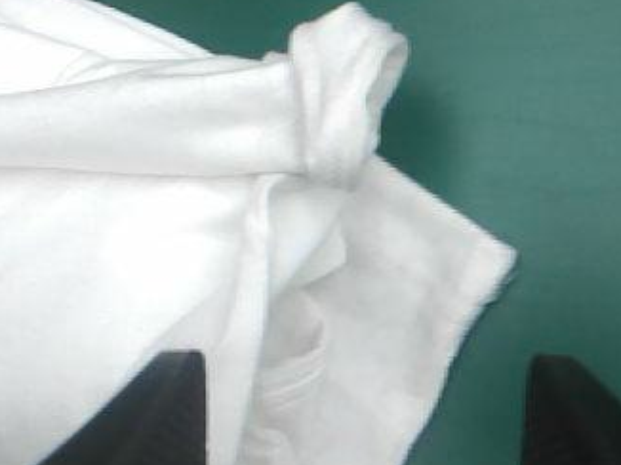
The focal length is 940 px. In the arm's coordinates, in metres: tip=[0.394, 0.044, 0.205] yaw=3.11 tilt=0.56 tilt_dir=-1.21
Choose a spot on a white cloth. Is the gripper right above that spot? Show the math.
White cloth: pixel (20, 193)
Spot straight below the gripper: (468, 371)
Offset right in the picture ≈ -0.131 m
Offset up in the picture ≈ 0.046 m
Picture right, in the arm's axes = (cos(yaw), sin(yaw)) = (cos(3.11), sin(3.11)) = (-1.000, 0.032)
Picture up, in the arm's axes = (-sin(yaw), cos(yaw)) = (-0.032, -1.000)
Move = offset right × picture right + offset up × picture up = -0.131 × (-1.000, 0.032) + 0.046 × (-0.032, -1.000) = (0.130, -0.050) m
New position = tip + move = (0.394, 0.044) + (0.130, -0.050) = (0.524, -0.006) m
Distance to move = √(0.130² + (-0.050)²) = 0.139 m
Lined up (within 0.02 m)? 0.139 ≥ 0.02, so no
